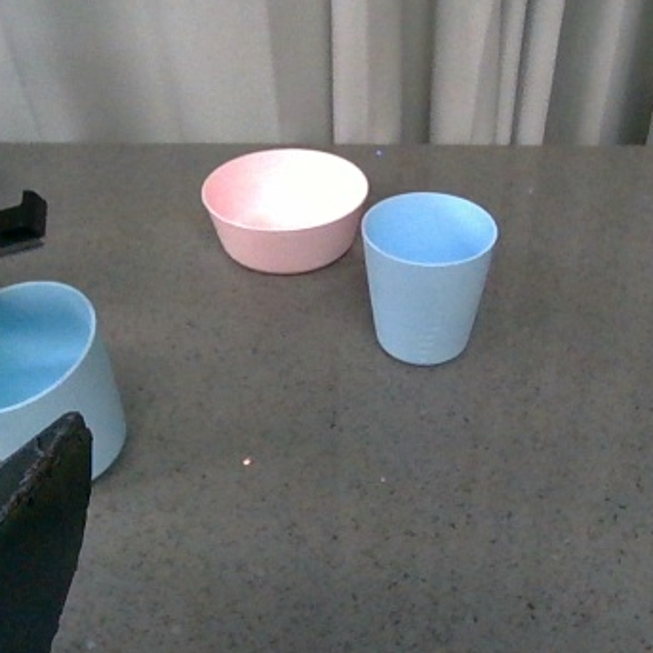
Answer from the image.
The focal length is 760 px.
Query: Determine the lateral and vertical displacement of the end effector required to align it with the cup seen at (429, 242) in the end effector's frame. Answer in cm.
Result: right by 4.7, down by 15.9
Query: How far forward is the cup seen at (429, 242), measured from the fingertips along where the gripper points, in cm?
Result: 34.2
